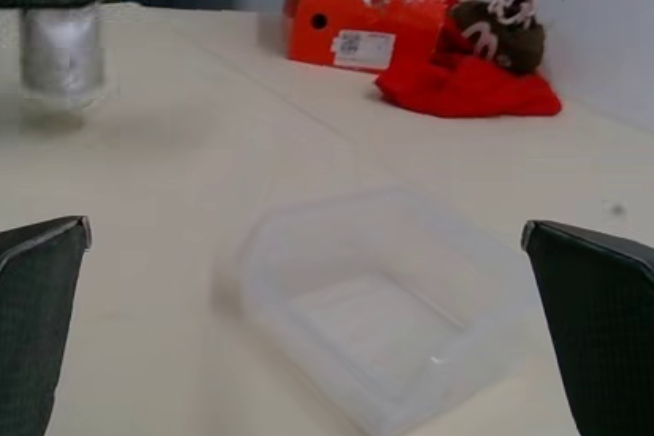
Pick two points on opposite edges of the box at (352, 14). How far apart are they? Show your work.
True size ≈ 17.6 cm
Edge pixels: (286, 3), (441, 29)
Apparent size = sqrt((441 - 286)^2 + (29 - 3)^2) = 157 px
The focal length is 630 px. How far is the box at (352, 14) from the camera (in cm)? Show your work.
Depth = focal length * true size / apparent size = 630 * 17.6 / 157 = 70.6 cm
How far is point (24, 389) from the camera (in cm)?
7.6
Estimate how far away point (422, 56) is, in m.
0.714
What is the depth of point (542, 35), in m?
0.743
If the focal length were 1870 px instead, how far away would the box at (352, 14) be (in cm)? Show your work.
Depth = focal length * true size / apparent size = 1870 * 17.6 / 157 = 209.6 cm
